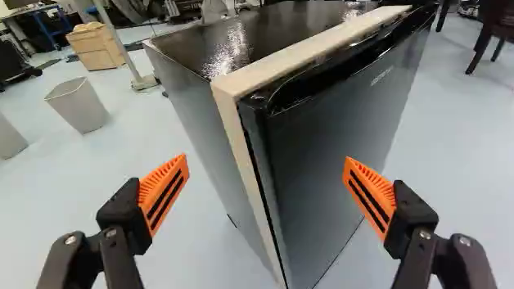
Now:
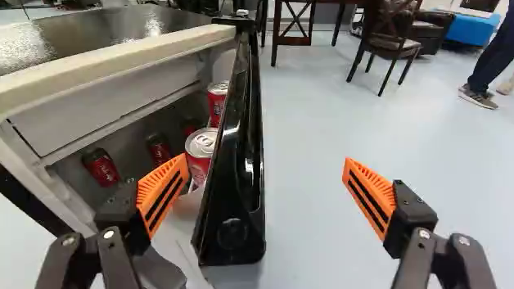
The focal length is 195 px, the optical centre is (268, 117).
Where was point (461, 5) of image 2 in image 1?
out of view
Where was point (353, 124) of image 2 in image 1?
[485, 127]
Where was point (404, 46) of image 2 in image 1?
out of view
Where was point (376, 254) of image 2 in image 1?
out of view
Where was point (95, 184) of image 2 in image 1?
hidden
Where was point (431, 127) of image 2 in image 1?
out of view
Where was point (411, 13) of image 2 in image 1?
out of view
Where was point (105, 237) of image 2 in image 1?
on the gripper
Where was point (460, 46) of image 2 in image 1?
out of view
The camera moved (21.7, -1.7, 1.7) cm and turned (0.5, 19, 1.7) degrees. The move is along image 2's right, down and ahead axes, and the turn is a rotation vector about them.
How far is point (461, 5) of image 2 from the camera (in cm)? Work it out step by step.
In image 1: out of view, so can't triangulate
Depth by eye ≈ 516.4 cm
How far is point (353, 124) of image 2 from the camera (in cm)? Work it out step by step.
In image 1: (485, 127)
Lens distortion: too large to triangulate
Depth by eye ≈ 147.1 cm
